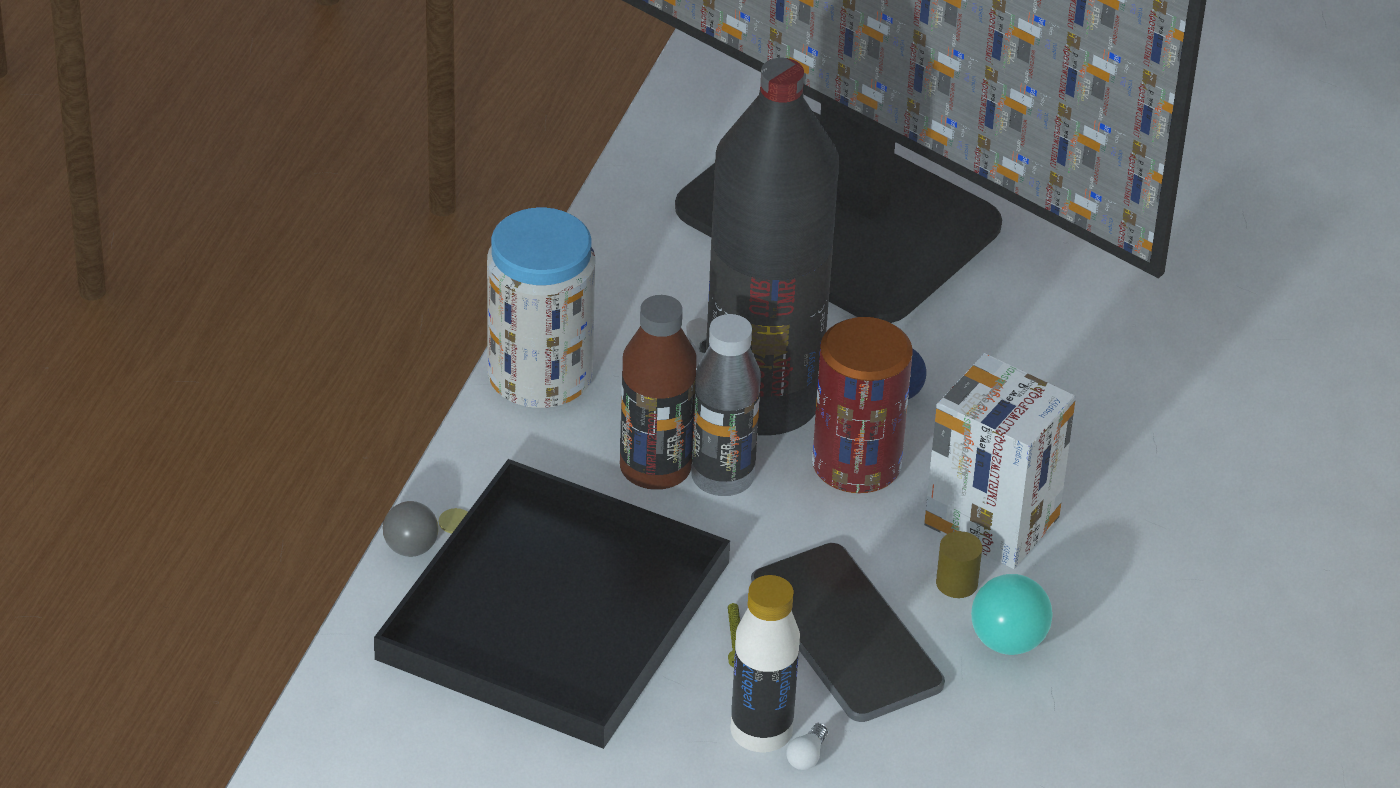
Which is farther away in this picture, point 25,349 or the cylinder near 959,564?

Point 25,349 is the more distant one.

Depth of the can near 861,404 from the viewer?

I'd say 2.85 m.

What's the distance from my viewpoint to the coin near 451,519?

About 2.88 m.

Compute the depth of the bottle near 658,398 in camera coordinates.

It's roughly 2.85 m from the lens.

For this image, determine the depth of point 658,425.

It's roughly 2.87 m from the lens.

